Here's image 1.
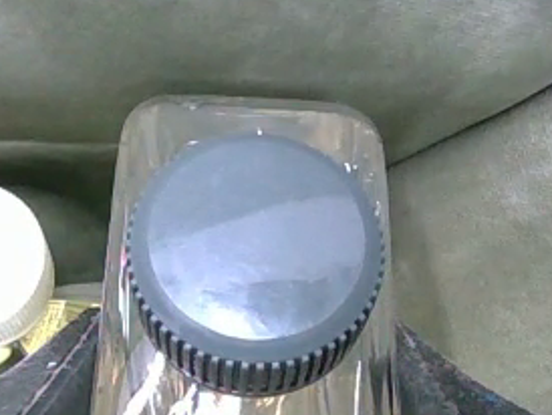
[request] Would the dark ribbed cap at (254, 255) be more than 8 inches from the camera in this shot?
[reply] no
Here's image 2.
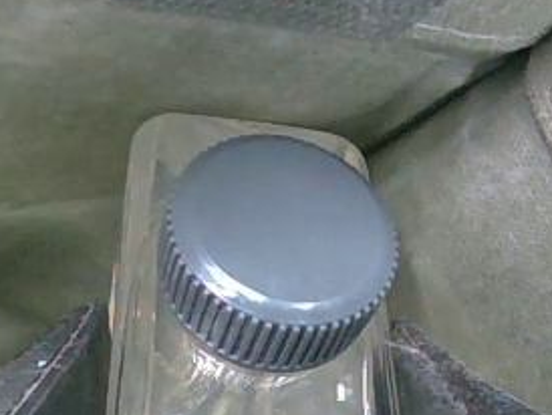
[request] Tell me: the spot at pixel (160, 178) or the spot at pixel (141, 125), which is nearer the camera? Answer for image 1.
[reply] Closer: the spot at pixel (160, 178)
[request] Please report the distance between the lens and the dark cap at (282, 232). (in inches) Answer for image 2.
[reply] 4.6 inches or so.
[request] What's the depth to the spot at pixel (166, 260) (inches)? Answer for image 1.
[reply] Maybe 4.0 inches.
